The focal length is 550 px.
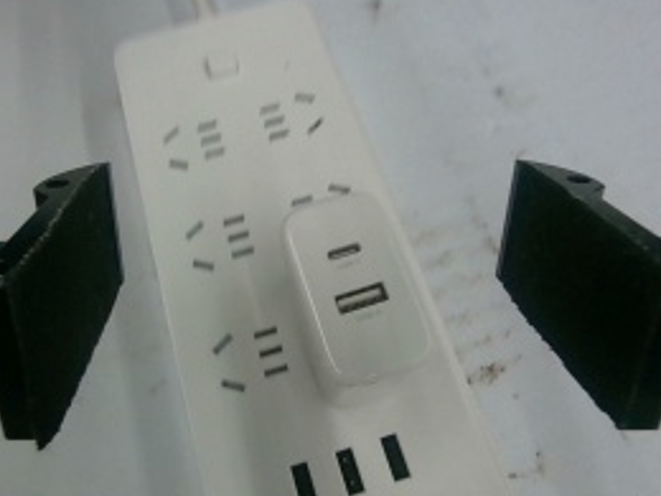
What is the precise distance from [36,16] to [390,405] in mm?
258

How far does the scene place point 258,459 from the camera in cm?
16.5

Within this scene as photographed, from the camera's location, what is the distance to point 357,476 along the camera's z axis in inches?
6.46

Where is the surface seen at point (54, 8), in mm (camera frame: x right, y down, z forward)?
(-144, -125, 270)

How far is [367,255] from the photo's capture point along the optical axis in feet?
0.614

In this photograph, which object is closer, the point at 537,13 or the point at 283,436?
the point at 283,436

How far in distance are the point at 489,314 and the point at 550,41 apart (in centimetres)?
13.8

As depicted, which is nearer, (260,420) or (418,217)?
(260,420)

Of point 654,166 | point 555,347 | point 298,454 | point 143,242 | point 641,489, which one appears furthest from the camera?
point 654,166

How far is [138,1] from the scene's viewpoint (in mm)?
272

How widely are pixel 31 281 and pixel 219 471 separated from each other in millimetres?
109

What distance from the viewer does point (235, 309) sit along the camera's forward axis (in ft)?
0.597

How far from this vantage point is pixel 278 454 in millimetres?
166

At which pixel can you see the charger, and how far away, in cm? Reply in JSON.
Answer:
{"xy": [354, 296], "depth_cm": 18.2}

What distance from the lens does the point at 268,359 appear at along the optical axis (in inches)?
6.92

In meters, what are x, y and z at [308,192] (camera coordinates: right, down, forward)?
(-0.008, -0.020, 0.199)

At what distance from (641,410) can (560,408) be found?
0.413ft

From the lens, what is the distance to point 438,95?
0.253m
